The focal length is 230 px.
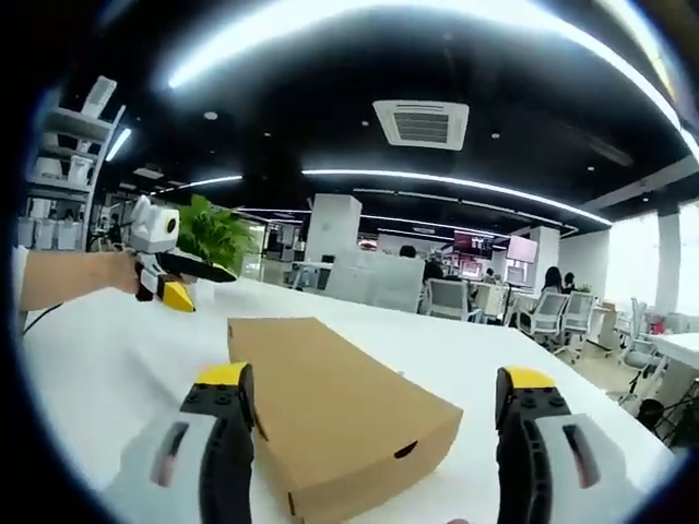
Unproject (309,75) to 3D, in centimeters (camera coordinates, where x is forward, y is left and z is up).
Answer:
(165.5, 57.3, 189.5)

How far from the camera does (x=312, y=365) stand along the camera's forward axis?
0.221 metres

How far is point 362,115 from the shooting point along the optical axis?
2337 millimetres

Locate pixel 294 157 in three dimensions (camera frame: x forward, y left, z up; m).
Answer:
(3.562, 1.270, 1.885)

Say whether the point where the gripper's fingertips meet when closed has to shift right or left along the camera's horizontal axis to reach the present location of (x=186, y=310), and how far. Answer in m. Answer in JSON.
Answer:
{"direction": "left", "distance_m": 0.217}

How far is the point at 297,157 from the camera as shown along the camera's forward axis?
3576 millimetres

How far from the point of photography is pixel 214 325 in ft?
1.497

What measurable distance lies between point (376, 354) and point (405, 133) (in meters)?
2.576

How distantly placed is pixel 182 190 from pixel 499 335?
6401mm

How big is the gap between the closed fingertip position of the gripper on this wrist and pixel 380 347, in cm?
43.9

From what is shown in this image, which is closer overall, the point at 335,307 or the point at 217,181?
the point at 335,307

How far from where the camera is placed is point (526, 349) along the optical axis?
58.0cm

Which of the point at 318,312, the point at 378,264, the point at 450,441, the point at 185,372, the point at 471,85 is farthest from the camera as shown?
the point at 471,85

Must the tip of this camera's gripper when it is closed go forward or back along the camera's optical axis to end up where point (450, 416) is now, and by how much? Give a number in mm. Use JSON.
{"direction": "forward", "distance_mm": 24}

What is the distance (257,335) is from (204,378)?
202 mm

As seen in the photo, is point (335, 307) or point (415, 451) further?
point (335, 307)

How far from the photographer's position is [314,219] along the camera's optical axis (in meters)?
5.054

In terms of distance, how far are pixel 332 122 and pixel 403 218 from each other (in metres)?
3.100

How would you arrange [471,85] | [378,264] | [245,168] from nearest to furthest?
1. [378,264]
2. [471,85]
3. [245,168]

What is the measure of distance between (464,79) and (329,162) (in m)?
2.742

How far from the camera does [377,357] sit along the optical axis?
1.565 ft

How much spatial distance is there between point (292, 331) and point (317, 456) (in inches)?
9.01

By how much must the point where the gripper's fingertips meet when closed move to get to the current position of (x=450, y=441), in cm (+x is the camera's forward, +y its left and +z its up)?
(2.8, -6.6, -10.8)

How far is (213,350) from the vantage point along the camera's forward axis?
0.344 m

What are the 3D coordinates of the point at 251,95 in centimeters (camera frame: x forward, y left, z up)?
(188.4, 135.4, 199.8)

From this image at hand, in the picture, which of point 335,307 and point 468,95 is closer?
point 335,307

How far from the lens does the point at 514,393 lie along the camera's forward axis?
70 millimetres
